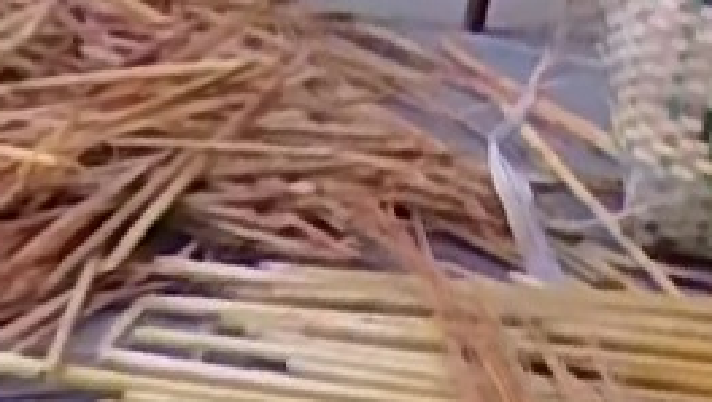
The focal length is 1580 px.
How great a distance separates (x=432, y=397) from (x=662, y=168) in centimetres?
31.0

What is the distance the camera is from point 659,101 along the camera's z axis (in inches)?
41.65

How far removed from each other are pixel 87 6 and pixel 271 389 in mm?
618

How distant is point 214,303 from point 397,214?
0.155 m

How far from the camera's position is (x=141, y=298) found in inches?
36.99

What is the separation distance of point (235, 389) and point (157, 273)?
15.4 cm

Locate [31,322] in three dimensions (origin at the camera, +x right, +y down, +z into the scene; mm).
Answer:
(-179, 67, 885)

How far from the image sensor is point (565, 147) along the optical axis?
128.0 centimetres

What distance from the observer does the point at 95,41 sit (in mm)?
1270

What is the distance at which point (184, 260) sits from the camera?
0.979 m

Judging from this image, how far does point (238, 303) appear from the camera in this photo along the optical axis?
93.6 cm

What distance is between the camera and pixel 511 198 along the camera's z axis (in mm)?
1066

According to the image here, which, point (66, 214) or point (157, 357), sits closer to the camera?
point (157, 357)

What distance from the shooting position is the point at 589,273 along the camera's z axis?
3.339 feet

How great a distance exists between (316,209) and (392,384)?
18.3cm

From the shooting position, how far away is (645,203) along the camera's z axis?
1.099 meters

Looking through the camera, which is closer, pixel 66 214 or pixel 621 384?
pixel 621 384

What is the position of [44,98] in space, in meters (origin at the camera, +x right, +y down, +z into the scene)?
(-0.211, -0.070, 1.080)

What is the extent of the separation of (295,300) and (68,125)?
7.79 inches

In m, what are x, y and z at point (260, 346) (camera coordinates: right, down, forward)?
(-0.053, 0.082, 0.893)
